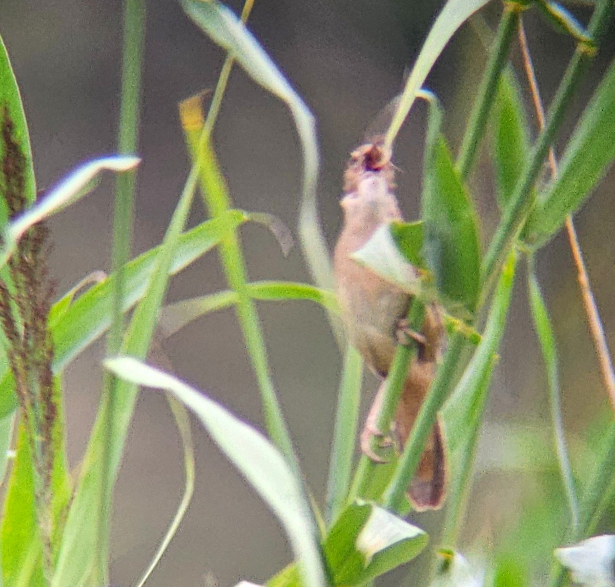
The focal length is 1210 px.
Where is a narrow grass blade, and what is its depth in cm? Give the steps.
Location: (234, 274)
Edges: (188, 101), (299, 473)
Span in pixels = sqrt((299 - 188)^2 + (473 - 101)^2) = 388 px
Physical span: about 13.5 cm
Distance = focal length * physical span / span in pixels = 1210 * 13.5 / 388 = 42.1 cm
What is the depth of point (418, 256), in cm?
38.1
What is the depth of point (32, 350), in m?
0.37
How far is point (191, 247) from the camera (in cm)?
44.5
